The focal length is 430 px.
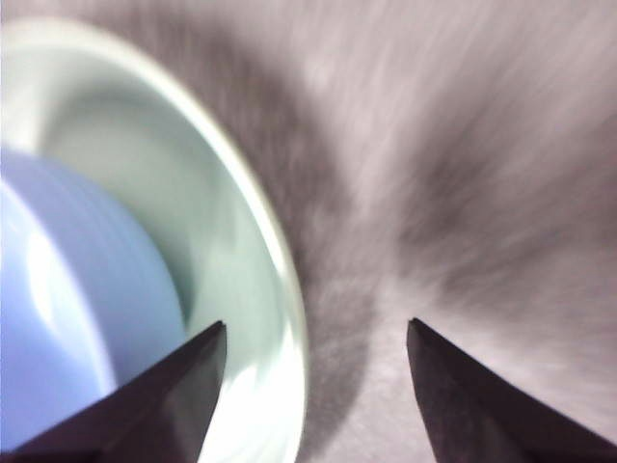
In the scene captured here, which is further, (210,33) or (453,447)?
(210,33)

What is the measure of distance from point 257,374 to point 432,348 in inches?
2.95

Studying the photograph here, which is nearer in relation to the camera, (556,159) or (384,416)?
(556,159)

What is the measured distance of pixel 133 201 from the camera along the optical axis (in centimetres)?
16.8

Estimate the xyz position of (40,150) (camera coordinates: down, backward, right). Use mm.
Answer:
(-34, -185, -117)

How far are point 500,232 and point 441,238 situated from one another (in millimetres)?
16

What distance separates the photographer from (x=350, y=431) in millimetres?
152

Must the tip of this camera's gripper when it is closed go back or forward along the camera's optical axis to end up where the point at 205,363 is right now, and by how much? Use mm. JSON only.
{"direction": "back", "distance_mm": 21}

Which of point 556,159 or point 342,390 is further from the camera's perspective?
point 342,390

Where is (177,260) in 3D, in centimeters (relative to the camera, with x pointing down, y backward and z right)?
(1.1, -16.2, -5.2)

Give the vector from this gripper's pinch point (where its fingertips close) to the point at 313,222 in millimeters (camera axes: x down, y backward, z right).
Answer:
(-32, -18, -2)

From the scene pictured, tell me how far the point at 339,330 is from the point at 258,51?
0.094m

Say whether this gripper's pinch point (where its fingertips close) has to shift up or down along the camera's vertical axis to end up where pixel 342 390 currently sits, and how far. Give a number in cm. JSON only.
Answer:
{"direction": "down", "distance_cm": 2.6}

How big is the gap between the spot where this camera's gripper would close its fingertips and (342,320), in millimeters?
23

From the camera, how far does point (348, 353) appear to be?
14.6 cm

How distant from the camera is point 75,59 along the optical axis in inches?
6.21

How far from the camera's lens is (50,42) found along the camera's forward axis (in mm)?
158

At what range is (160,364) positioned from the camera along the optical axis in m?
0.096

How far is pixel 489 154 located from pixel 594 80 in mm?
28

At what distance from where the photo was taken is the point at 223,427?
0.547 feet

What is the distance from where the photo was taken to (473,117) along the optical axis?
0.381 ft

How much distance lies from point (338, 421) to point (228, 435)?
0.045 m

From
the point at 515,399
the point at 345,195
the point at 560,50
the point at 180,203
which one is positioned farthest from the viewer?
the point at 180,203

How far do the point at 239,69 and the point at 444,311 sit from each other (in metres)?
0.099

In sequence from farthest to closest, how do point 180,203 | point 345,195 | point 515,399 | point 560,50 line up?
point 180,203 → point 345,195 → point 560,50 → point 515,399

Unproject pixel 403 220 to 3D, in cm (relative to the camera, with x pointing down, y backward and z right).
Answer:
(-0.3, -13.0, 2.6)

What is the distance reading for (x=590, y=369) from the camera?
11.8 centimetres
